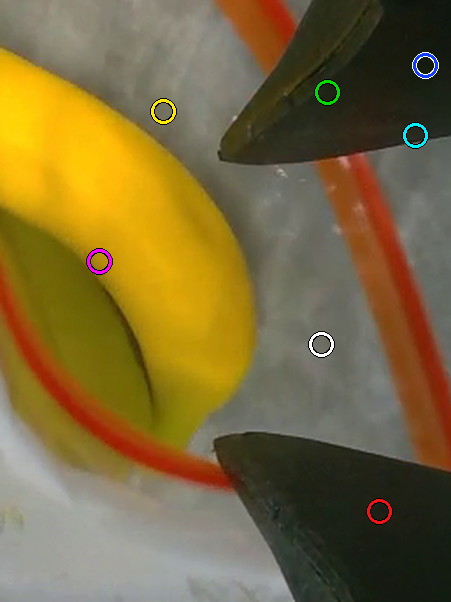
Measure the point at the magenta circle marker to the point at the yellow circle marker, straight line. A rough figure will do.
~62 millimetres
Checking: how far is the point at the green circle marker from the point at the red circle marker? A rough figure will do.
~61 millimetres
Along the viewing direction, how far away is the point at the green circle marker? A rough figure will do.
~89 millimetres
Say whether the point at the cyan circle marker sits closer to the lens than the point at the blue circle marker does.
nope
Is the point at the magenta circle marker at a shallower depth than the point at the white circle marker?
yep
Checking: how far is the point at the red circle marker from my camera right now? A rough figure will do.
~105 millimetres
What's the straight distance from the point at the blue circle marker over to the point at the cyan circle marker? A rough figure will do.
~41 millimetres
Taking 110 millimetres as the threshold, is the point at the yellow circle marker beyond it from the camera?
yep
